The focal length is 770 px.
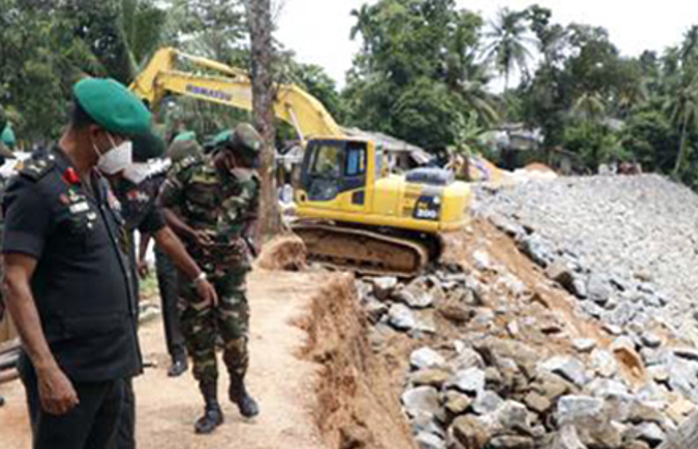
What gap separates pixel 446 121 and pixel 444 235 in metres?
18.3

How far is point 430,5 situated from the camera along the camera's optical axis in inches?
1466

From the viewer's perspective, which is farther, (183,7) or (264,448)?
(183,7)

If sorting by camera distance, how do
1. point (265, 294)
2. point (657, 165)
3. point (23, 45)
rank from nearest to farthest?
point (265, 294) < point (23, 45) < point (657, 165)

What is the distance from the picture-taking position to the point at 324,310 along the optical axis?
27.2 feet

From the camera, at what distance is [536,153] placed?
42.4m

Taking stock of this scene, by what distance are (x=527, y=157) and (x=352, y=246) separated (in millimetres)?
31381

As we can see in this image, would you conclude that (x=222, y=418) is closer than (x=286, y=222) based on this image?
Yes

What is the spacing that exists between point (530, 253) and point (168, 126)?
10.4m

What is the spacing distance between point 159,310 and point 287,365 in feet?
6.79

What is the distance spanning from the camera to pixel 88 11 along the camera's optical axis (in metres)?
21.1

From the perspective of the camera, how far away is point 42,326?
8.28 ft

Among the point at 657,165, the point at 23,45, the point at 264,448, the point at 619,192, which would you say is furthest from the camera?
the point at 657,165

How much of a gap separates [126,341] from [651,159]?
43958 mm

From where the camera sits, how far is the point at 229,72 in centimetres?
1257

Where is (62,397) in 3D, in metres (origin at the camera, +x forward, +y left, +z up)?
(2.38, 0.91, -0.55)

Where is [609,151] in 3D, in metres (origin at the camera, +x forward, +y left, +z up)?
(41.80, -13.53, 3.84)

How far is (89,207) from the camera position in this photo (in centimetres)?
256

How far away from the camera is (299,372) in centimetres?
592

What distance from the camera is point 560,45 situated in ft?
144

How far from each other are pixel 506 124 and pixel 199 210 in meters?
41.5

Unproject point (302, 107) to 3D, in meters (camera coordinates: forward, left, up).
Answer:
(12.72, 0.78, 1.95)

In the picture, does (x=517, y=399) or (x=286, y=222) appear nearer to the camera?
(x=517, y=399)
